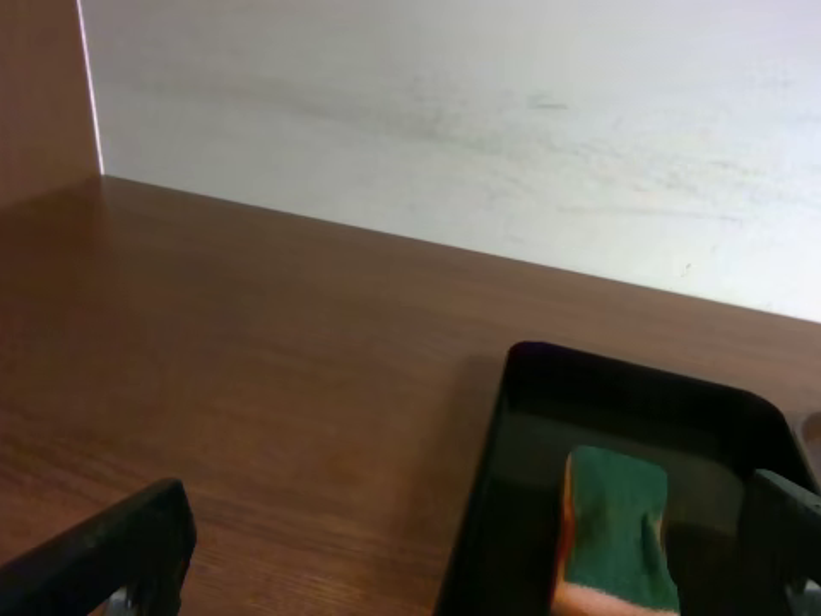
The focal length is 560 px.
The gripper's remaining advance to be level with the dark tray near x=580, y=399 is 26.6 centimeters.
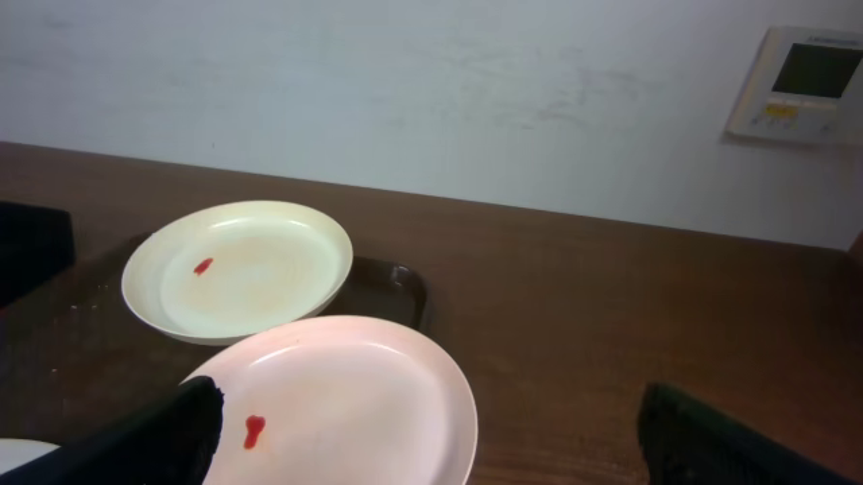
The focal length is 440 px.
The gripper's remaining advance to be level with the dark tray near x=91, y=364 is 16.8 centimeters.
